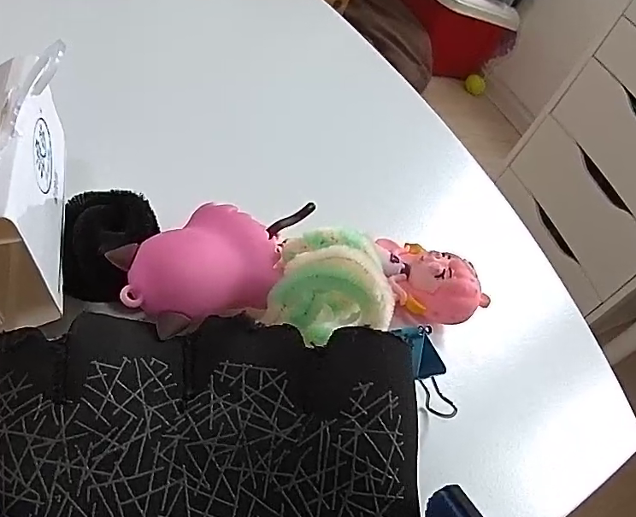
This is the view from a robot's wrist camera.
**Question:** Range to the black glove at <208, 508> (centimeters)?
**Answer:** 10.0cm

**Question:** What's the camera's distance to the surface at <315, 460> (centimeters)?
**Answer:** 10.9cm

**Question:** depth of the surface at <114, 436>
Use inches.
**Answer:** 4.0in

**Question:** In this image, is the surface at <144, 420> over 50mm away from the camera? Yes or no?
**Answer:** yes

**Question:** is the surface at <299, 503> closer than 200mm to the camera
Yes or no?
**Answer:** yes

